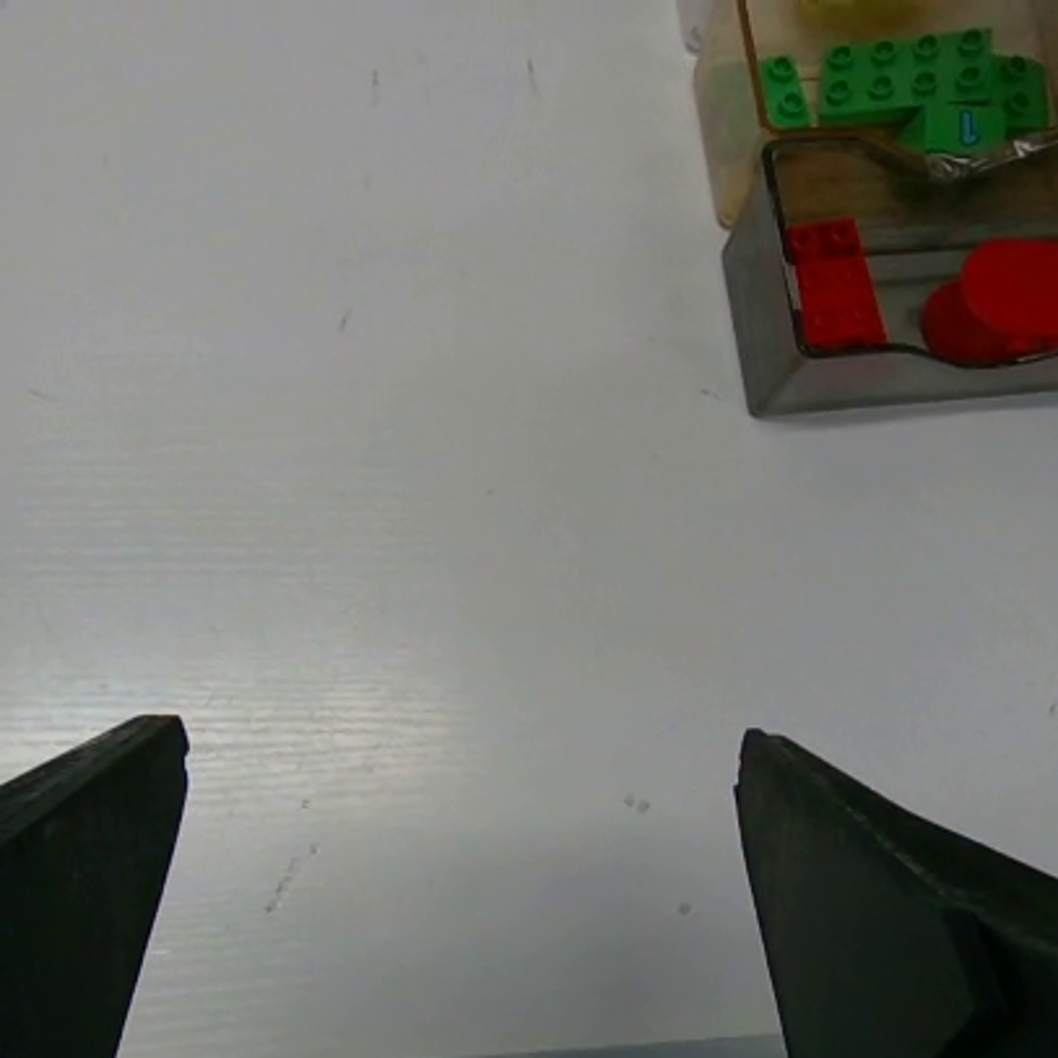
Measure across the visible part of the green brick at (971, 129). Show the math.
True size ~ 3.5 cm
Opposite edges: (909, 126), (1005, 131)
Size in pixels = sqrt((1005 - 909)**2 + (131 - 126)**2) = 96 px
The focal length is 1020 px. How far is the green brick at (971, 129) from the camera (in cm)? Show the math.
Distance = focal length * true size / size in pixels = 1020 * 3.5 / 96 = 37.2 cm
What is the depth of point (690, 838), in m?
0.368
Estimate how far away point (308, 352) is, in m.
0.388
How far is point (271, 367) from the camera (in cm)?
38.6
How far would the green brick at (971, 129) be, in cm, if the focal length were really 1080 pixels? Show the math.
Distance = focal length * true size / size in pixels = 1080 * 3.5 / 96 = 39.4 cm
